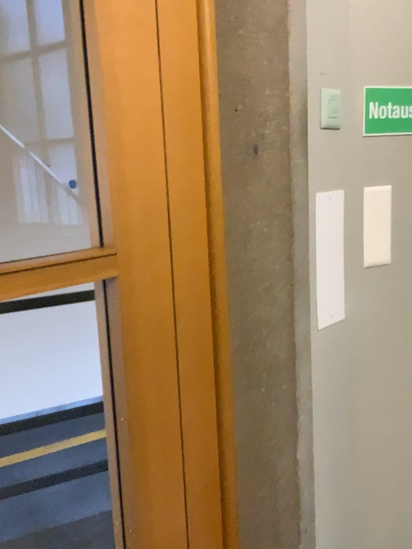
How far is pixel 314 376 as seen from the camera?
1547 mm

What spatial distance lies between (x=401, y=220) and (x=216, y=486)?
842 mm

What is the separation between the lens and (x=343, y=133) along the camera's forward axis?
1519 mm

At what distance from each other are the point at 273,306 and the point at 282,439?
1.02 feet

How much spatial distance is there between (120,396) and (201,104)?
638 millimetres

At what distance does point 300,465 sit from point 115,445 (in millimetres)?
445

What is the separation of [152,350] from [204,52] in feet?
2.11

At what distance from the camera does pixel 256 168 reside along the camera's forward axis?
1.34 metres

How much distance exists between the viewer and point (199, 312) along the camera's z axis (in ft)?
4.64

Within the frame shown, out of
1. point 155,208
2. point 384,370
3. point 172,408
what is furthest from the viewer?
point 384,370

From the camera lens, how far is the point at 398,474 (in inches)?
70.1

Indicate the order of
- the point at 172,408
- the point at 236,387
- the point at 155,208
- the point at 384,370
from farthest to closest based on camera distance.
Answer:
the point at 384,370, the point at 236,387, the point at 172,408, the point at 155,208

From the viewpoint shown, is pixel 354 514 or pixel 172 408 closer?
pixel 172 408

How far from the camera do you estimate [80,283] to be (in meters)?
1.14

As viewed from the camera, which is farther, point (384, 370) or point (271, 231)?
point (384, 370)

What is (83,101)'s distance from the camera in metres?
1.15

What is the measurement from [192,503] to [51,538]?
45.5 inches

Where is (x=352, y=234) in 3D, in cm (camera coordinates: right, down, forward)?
(37, -10, 158)

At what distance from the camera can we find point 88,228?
1.18m

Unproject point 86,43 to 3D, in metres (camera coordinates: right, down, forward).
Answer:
(-0.22, -0.42, 1.12)

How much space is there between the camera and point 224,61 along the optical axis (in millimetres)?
1322

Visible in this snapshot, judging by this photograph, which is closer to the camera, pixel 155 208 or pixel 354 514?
pixel 155 208

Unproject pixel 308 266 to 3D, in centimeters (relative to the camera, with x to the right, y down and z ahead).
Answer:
(23, -2, 138)
